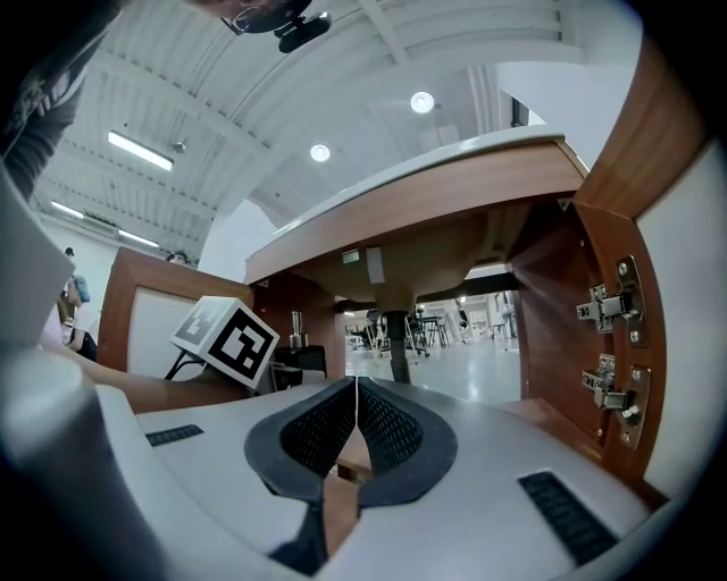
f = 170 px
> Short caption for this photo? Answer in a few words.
Gripper facing an open wooden cabinet
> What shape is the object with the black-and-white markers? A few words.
A cube
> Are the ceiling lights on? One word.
Yes
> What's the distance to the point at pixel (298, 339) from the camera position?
Somewhere near 26.8 cm.
